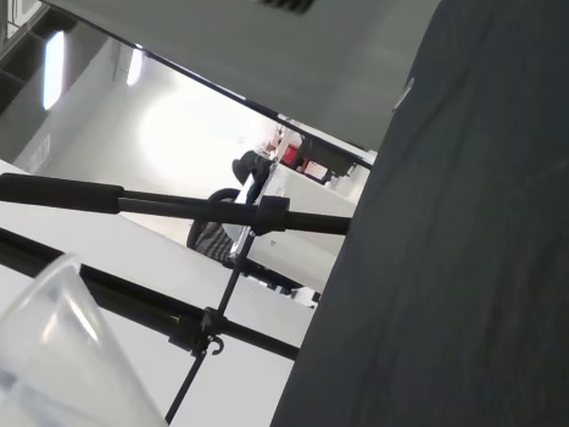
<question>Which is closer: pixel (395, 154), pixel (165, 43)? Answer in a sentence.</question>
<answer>Pixel (395, 154) sits closer.</answer>
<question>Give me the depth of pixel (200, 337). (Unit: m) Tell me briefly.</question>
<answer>Somewhere near 0.88 m.</answer>
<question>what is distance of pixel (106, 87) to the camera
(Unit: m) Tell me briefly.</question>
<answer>Estimated at 5.60 m.</answer>
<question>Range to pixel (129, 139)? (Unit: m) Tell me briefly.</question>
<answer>Around 5.57 m.</answer>
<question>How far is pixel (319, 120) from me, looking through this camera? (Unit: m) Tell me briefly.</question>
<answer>2.25 m, roughly.</answer>
